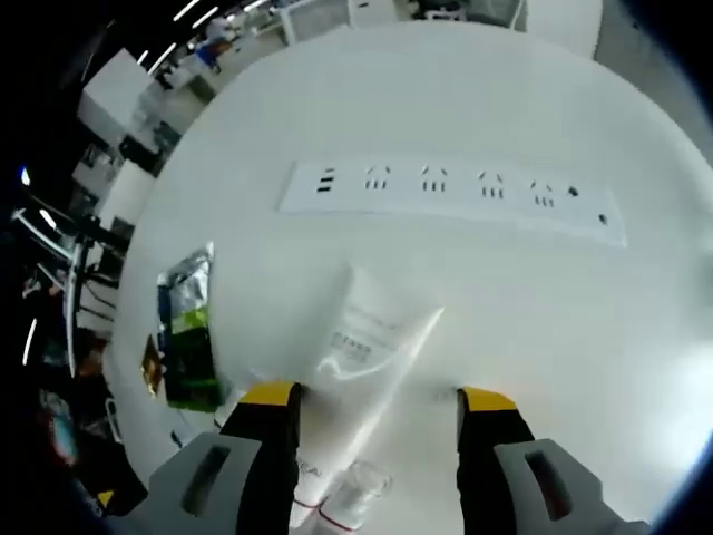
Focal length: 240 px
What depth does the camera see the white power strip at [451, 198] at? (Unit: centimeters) 14.8 centimeters
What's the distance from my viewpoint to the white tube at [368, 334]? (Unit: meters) 0.138 meters
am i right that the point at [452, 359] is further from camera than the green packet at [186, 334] nope
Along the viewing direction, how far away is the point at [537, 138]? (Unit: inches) 5.7 inches
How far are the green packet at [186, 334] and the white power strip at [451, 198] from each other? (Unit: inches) 10.2 inches
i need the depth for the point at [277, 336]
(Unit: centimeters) 15.2 centimeters
